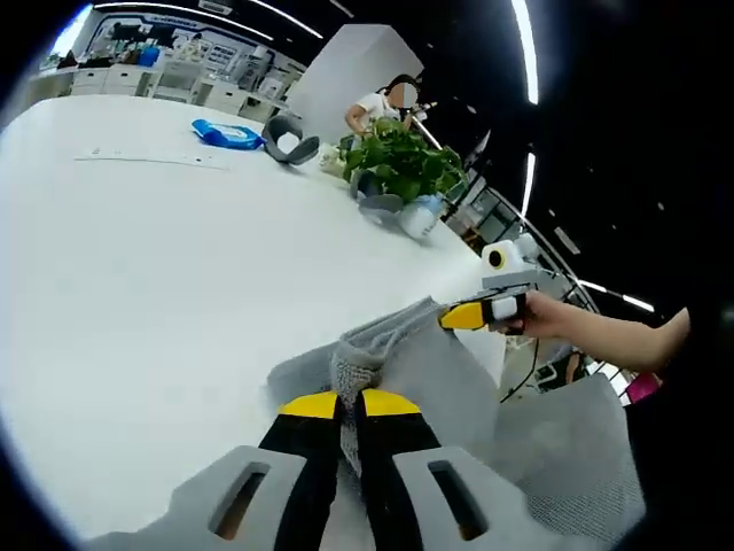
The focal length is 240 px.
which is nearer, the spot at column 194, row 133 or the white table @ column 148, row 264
the white table @ column 148, row 264
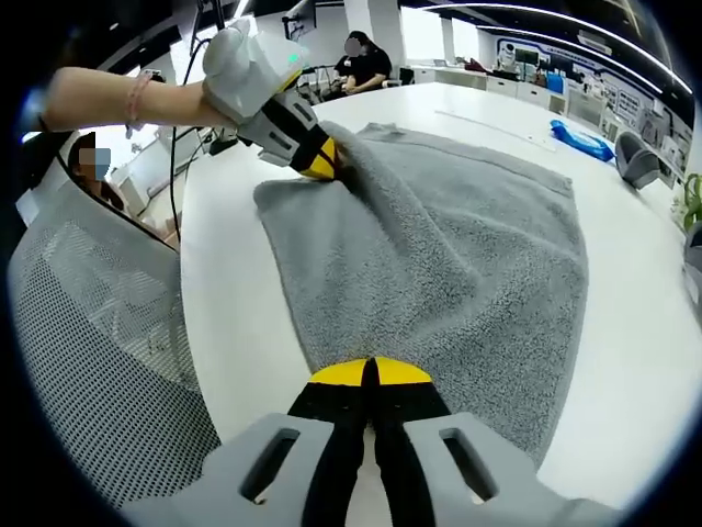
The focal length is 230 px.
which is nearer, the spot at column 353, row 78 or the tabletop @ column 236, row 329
the tabletop @ column 236, row 329
